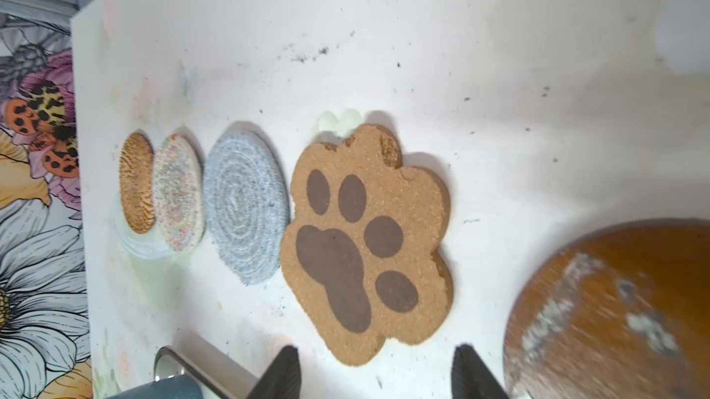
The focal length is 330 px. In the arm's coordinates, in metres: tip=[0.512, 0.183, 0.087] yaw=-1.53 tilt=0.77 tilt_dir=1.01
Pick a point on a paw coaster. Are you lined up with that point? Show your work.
Paw coaster: pixel (366, 275)
Spot straight below the gripper: (468, 287)
Error right in the image ~ -0.054 m
Error up in the image ~ -0.005 m, ignoring height (the point only appears above the landing spot because of the viewpoint)
Image right, in the arm's axes = (cos(yaw), sin(yaw)) = (cos(-1.53), sin(-1.53)) = (0.041, -0.999)
Image up, in the arm's axes = (-sin(yaw), cos(yaw)) = (0.999, 0.041)
Move = error right * image right + error up * image up = -0.054 * (0.041, -0.999) + (-0.005) * (0.999, 0.041) = (-0.007, 0.054) m
Goal = tip + move = (0.512, 0.183) + (-0.007, 0.054) = (0.505, 0.237) m
Length of the move = sqrt((-0.007)**2 + 0.054**2) = 0.054 m
Lined up (within 0.02 m)? 0.054 >= 0.02, so no
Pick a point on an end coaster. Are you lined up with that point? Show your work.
End coaster: pixel (244, 189)
Spot straight below the gripper: (468, 287)
Error right in the image ~ -0.168 m
Error up in the image ~ 0.032 m
Image right, in the arm's axes = (cos(yaw), sin(yaw)) = (cos(-1.53), sin(-1.53)) = (0.041, -0.999)
Image up, in the arm's axes = (-sin(yaw), cos(yaw)) = (0.999, 0.041)
Move = error right * image right + error up * image up = -0.168 * (0.041, -0.999) + 0.032 * (0.999, 0.041) = (0.025, 0.169) m
Goal = tip + move = (0.512, 0.183) + (0.025, 0.169) = (0.537, 0.352) m
Length of the move = sqrt(0.025**2 + 0.169**2) = 0.171 m
Lined up (within 0.02 m)? 0.171 >= 0.02, so no
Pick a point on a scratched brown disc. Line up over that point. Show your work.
Scratched brown disc: pixel (136, 162)
Spot straight below the gripper: (468, 287)
Error right in the image ~ -0.389 m
Error up in the image ~ 0.048 m
Image right, in the arm's axes = (cos(yaw), sin(yaw)) = (cos(-1.53), sin(-1.53)) = (0.041, -0.999)
Image up, in the arm's axes = (-sin(yaw), cos(yaw)) = (0.999, 0.041)
Move = error right * image right + error up * image up = -0.389 * (0.041, -0.999) + 0.048 * (0.999, 0.041) = (0.032, 0.391) m
Goal = tip + move = (0.512, 0.183) + (0.032, 0.391) = (0.544, 0.574) m
Length of the move = sqrt(0.032**2 + 0.391**2) = 0.392 m
Already lined up (within 0.02 m)? 0.392 >= 0.02, so no
